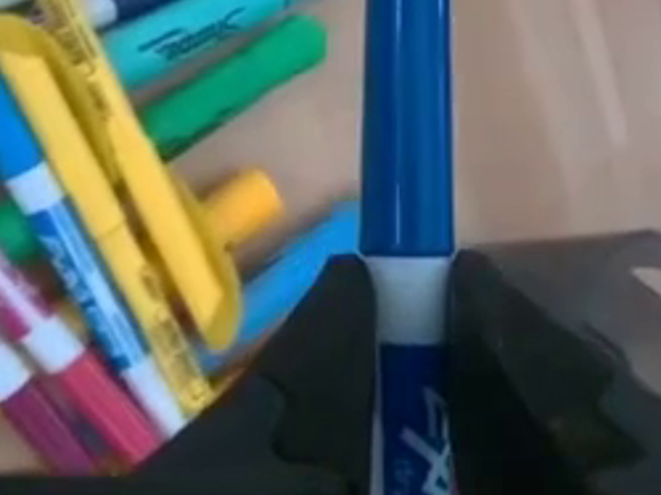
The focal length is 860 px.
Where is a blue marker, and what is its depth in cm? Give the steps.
Pixel: (405, 59)
Edge pixels: (366, 260), (450, 260)
Size in pixels = 450 - 366 = 84 px
Actual size ≈ 1.0 cm
Distance = focal length * actual size / size in pixels = 860 * 1.0 / 84 = 10.2 cm
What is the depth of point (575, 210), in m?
0.352
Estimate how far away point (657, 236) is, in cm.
26.5
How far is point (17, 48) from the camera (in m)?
0.216
